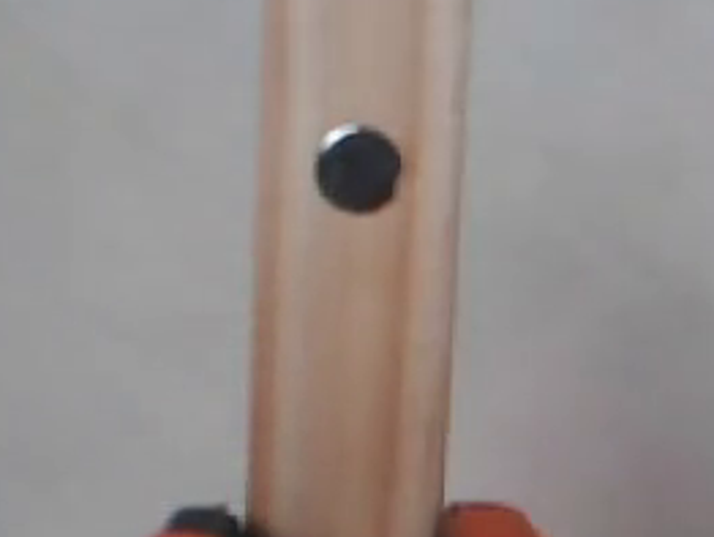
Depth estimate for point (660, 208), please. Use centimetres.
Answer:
19.0 cm
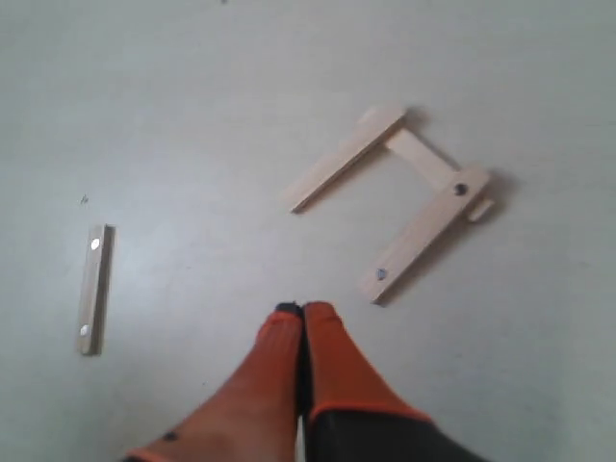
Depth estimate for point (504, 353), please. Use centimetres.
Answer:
27.4 cm
